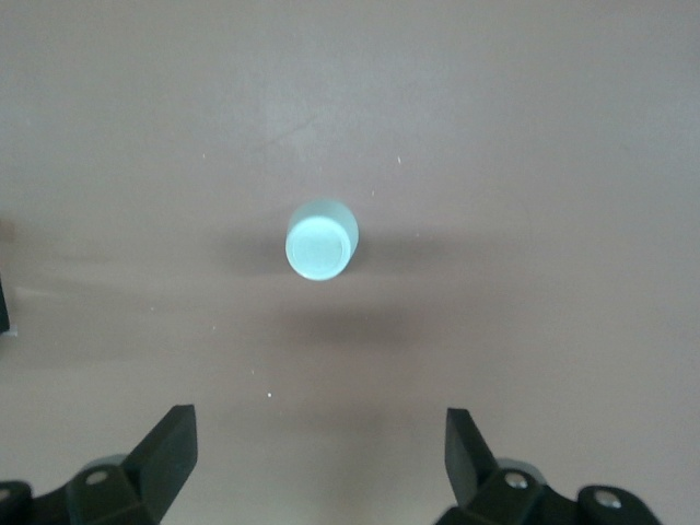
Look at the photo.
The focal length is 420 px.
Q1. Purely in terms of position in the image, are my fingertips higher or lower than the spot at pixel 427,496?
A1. higher

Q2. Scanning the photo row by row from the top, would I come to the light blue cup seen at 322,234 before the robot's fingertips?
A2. yes

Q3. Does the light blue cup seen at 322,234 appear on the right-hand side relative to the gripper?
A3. no

